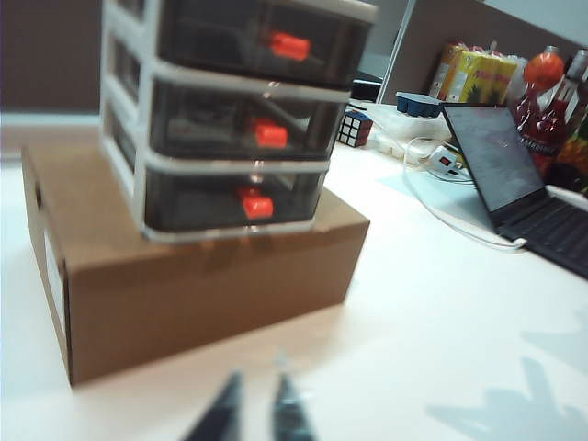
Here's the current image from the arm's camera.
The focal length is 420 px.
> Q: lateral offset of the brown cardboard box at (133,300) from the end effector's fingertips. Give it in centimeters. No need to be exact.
10 cm to the left
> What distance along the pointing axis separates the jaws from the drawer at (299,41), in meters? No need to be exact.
0.21 m
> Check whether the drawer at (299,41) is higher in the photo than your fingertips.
yes
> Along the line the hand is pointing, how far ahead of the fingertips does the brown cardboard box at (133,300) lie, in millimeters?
141 mm
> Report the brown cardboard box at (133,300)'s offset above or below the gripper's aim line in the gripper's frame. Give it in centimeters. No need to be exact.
9 cm down
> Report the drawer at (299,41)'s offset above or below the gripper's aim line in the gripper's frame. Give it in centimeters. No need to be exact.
5 cm up
